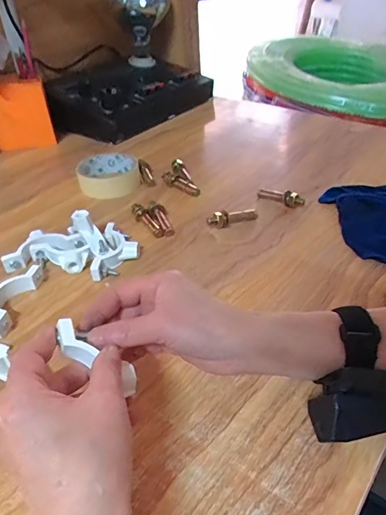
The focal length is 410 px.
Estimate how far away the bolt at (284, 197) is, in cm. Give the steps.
Edge pixels: (259, 190), (304, 204)
Actual size ≈ 6.3 cm
Apparent size = sqrt((304 - 259)^2 + (204 - 190)^2) = 47 px
Depth = focal length * actual size / apparent size = 410 * 6.3 / 47 = 55.0 cm
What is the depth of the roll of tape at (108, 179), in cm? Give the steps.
Edge pixels: (76, 176), (140, 176)
Actual size ≈ 9.1 cm
Apparent size = 140 - 76 = 64 px
Depth = focal length * actual size / apparent size = 410 * 9.1 / 64 = 58.3 cm
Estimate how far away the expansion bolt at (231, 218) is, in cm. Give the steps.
Edge pixels: (206, 222), (257, 214)
Actual size ≈ 6.3 cm
Apparent size = sqrt((257 - 206)^2 + (222 - 214)^2) = 52 px
Depth = focal length * actual size / apparent size = 410 * 6.3 / 52 = 49.7 cm
